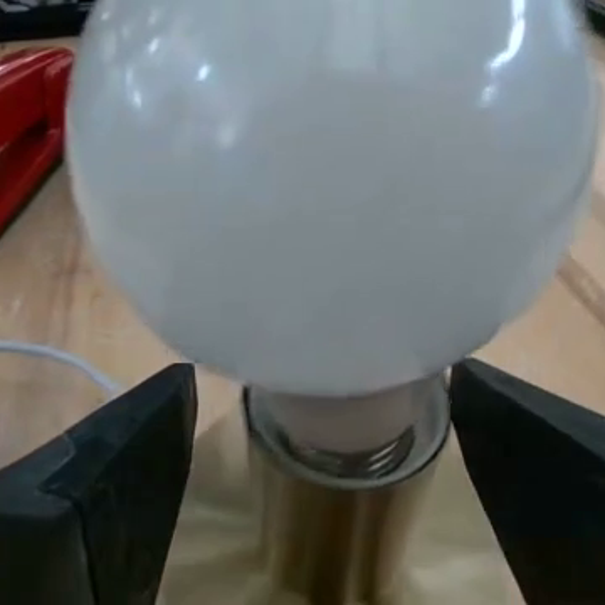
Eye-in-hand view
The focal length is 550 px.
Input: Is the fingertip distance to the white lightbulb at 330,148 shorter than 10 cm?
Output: Yes
